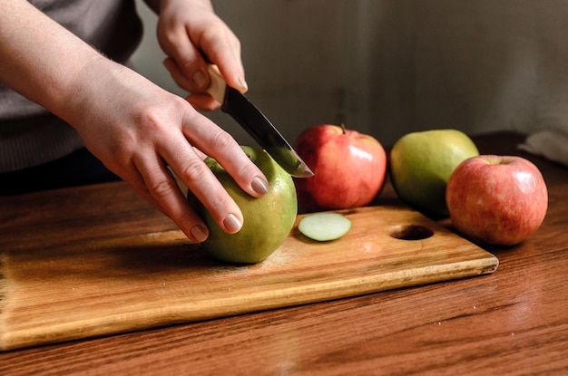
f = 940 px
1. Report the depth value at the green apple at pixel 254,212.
around 0.658 m
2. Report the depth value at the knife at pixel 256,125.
around 0.687 m
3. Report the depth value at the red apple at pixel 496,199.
around 0.707 m
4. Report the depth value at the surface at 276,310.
around 0.639 m
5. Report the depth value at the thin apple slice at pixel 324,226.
around 0.733 m
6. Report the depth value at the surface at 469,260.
around 0.676 m
